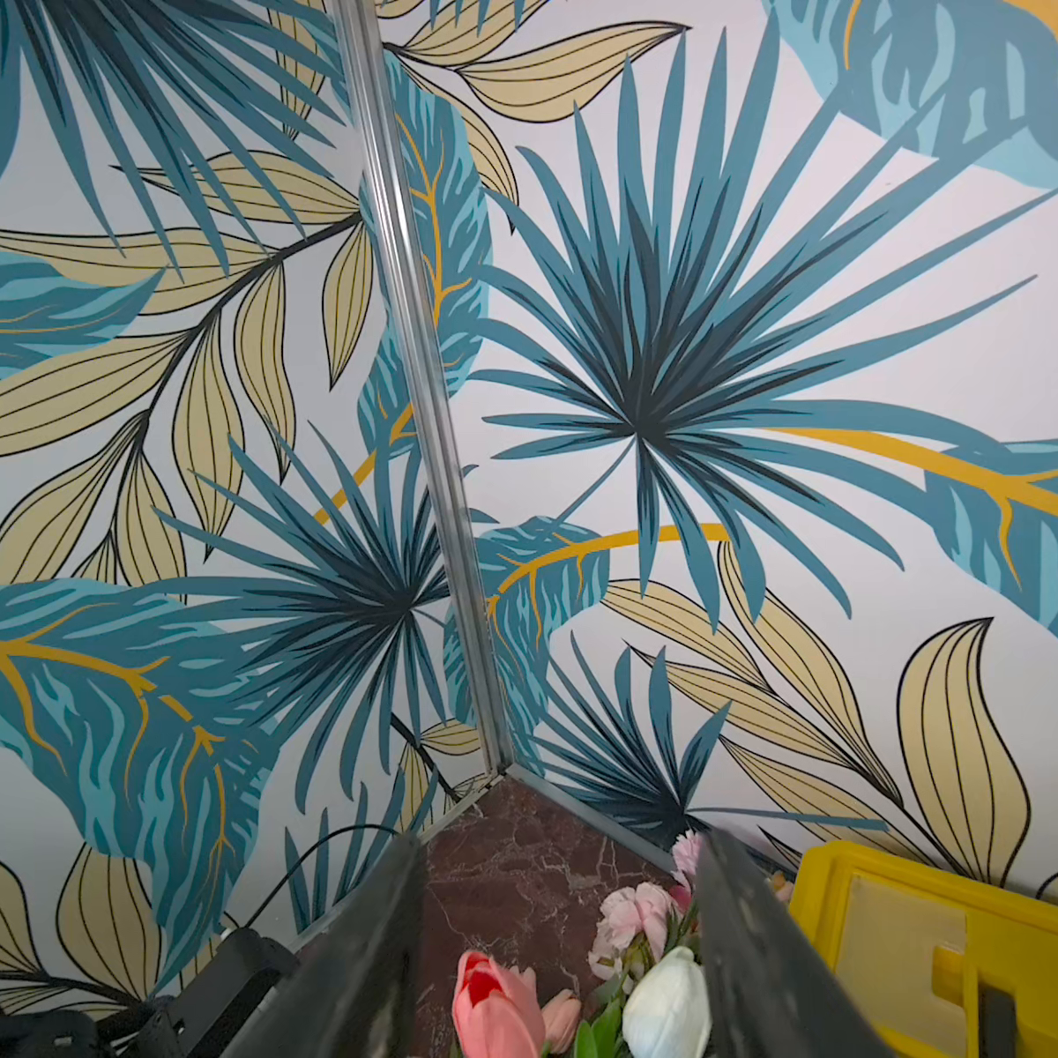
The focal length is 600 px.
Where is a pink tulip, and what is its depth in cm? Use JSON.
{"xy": [497, 1019], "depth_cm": 22.8}
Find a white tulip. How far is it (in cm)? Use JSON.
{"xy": [668, 1016], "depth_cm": 24.4}
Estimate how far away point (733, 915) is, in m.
0.076
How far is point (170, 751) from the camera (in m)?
0.596
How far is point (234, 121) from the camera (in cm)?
57.3
